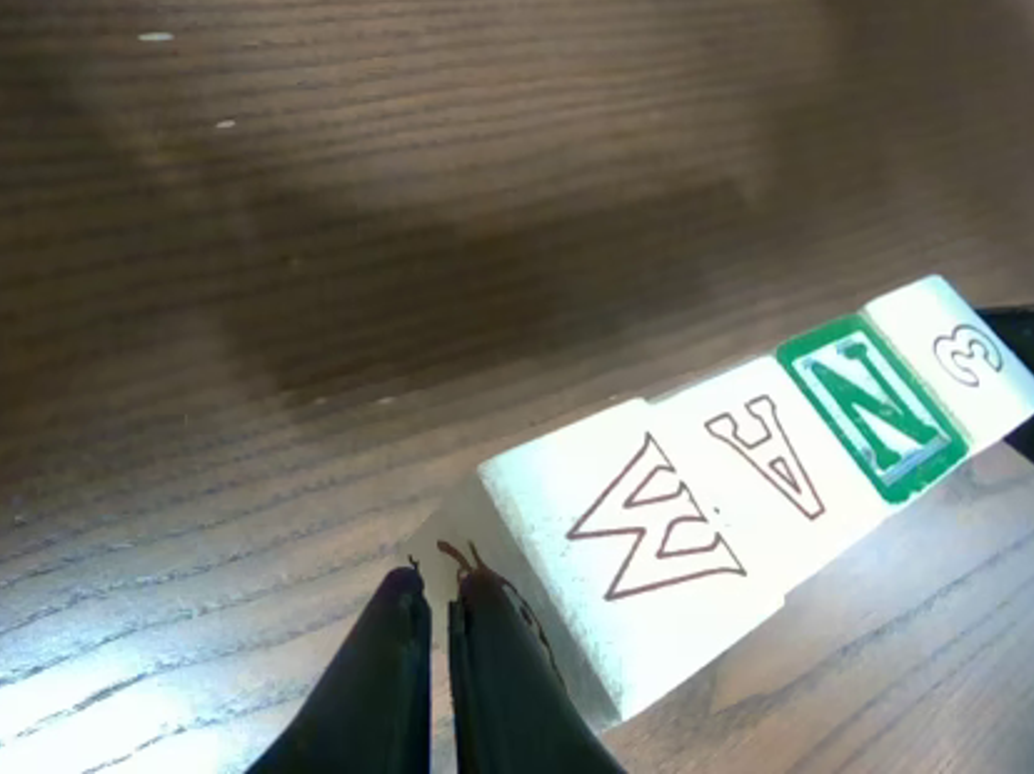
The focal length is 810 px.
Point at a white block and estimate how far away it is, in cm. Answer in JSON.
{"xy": [990, 390], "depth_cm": 13.4}
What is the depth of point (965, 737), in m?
0.275
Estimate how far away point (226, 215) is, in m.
0.141
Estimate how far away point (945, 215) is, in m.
0.273
